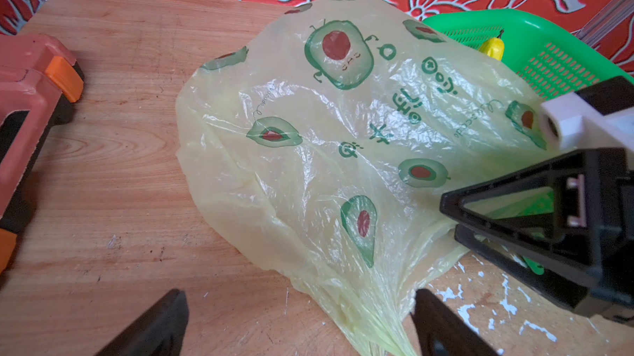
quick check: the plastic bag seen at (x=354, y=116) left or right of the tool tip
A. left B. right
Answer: B
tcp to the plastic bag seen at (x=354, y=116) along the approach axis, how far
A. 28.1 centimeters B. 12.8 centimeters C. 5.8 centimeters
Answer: B
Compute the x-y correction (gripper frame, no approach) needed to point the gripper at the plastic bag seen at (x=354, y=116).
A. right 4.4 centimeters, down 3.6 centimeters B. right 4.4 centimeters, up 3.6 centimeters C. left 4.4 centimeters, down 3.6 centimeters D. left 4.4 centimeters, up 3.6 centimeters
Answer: B
